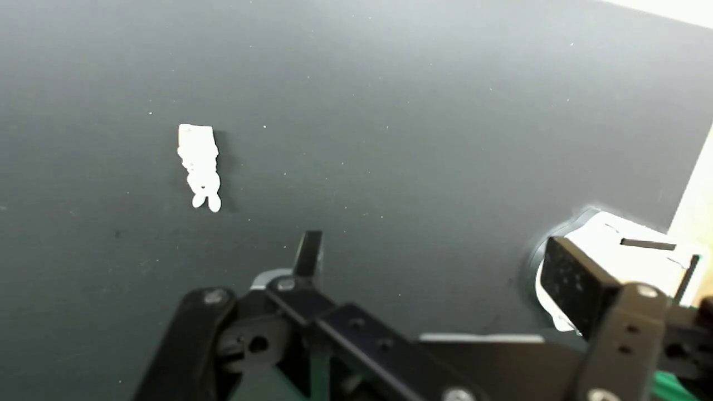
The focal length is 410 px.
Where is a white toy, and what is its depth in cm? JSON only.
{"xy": [196, 141], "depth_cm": 43.8}
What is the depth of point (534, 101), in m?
0.518
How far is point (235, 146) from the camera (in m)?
0.470
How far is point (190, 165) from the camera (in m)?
0.445
